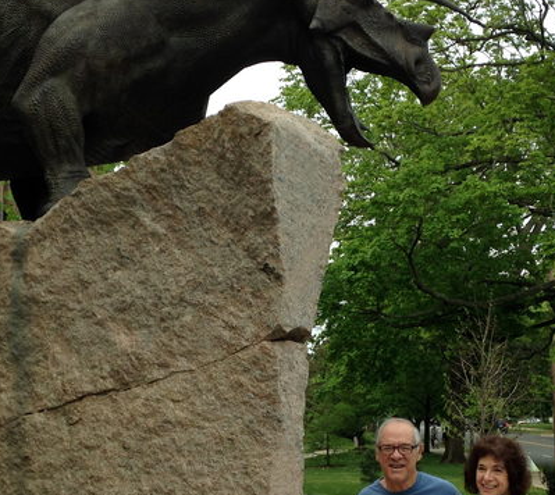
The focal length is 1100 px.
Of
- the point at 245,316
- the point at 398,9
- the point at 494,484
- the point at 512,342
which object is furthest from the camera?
the point at 512,342

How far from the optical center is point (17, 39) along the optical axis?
5.83 metres

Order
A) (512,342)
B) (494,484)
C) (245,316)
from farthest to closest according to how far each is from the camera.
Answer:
(512,342) → (245,316) → (494,484)

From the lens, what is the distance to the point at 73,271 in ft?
17.2

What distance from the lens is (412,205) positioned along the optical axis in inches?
840

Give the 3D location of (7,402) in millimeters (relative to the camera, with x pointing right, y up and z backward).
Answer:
(-1325, -761, -5282)

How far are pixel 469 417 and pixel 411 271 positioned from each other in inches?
211

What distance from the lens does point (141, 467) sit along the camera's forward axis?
16.7 feet

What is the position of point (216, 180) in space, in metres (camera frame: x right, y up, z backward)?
(-0.29, 0.31, -5.10)

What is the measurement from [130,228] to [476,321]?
2008 cm

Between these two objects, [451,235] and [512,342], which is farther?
[512,342]

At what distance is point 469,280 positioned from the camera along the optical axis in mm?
23143

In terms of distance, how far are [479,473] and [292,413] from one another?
4.69 ft

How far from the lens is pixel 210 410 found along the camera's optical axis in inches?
199

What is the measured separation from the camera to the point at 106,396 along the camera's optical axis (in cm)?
517

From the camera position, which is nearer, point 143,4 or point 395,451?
point 395,451

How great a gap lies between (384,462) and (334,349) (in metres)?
21.6

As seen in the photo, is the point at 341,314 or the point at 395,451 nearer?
the point at 395,451

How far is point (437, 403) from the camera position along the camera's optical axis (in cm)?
4127

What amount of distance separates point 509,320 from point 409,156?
16.5 ft

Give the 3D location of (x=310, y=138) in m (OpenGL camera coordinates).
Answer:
(0.16, 0.53, -5.40)

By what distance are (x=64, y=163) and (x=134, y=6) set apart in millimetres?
929

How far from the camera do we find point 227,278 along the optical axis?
5.09m
